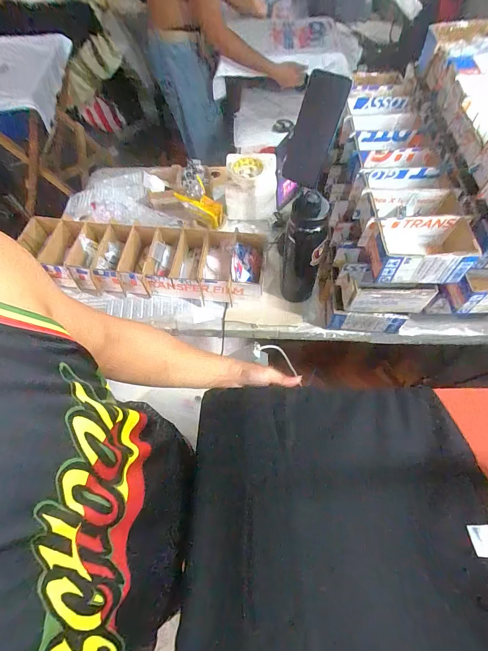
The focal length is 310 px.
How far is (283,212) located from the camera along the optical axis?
2.699 ft

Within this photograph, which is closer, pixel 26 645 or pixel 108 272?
pixel 26 645

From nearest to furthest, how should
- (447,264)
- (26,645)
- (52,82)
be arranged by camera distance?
1. (26,645)
2. (447,264)
3. (52,82)

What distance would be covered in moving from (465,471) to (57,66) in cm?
210.4

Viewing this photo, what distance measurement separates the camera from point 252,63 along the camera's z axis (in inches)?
46.33

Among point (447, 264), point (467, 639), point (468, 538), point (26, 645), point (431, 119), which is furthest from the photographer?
point (431, 119)

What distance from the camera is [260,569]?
15.68 inches

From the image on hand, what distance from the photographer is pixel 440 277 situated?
54.7 cm

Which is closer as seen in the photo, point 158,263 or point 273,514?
point 273,514

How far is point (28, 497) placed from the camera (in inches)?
7.48

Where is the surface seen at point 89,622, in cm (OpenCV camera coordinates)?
(-11.6, 22.2, 23.1)

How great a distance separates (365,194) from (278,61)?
1011 millimetres

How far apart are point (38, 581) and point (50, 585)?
12 millimetres

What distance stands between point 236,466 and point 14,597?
1.027 ft

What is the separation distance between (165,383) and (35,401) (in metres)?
0.280

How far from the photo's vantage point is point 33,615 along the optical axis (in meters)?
0.186

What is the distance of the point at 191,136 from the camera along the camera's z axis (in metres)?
1.495

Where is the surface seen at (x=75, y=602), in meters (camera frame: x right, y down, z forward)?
(-0.117, 0.193, 0.215)

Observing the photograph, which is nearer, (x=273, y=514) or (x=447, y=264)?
(x=273, y=514)

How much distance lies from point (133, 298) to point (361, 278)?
1.775 feet

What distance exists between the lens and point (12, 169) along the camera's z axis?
170.2 centimetres

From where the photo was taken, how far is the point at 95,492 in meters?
0.246

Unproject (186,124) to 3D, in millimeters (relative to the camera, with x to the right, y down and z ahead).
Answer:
(-272, -952, 1463)
